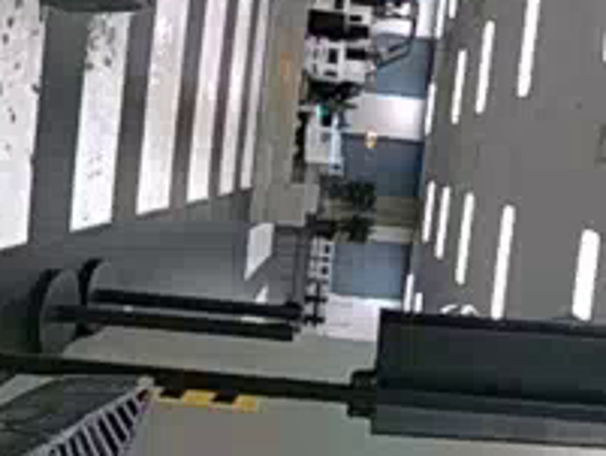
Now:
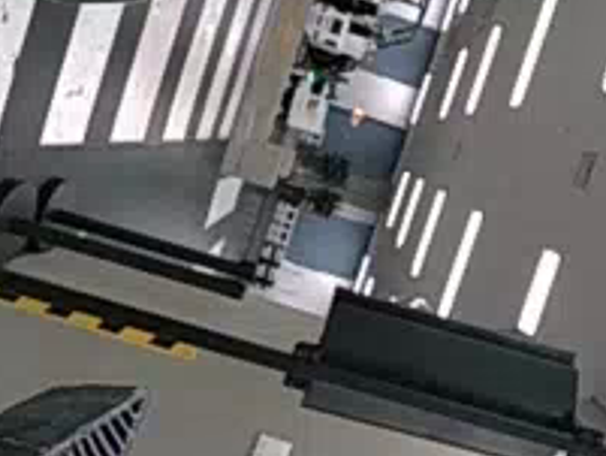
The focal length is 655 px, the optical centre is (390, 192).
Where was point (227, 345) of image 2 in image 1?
[285, 388]
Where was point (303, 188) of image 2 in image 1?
[333, 220]
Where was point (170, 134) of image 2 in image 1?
[193, 194]
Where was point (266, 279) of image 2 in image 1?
[316, 316]
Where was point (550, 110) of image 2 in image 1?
[558, 91]
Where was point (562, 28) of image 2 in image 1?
[552, 9]
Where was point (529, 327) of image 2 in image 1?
[582, 312]
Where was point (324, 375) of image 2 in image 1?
[385, 399]
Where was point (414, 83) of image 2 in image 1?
[420, 94]
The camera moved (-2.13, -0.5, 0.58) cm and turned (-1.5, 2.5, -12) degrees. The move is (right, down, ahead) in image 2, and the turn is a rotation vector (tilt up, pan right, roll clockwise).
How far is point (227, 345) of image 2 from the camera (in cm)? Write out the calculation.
In image 1: (285, 388)
Lens distortion: small
Corrected for the turn = (285, 388) rotated by (1.5, -2.5, 12) degrees = (220, 342)
Parallax in x = 220 − 227 = -7 px, too small to triangulate
Estimated depth ≈ 157.5 cm
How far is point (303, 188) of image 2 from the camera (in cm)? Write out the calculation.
In image 1: (333, 220)
Lens distortion: small
Corrected for the turn = (333, 220) rotated by (1.5, -2.5, 12) degrees = (302, 188)
Parallax in x = 302 − 303 = -1 px, too small to triangulate
Estimated depth ≈ 1039.3 cm
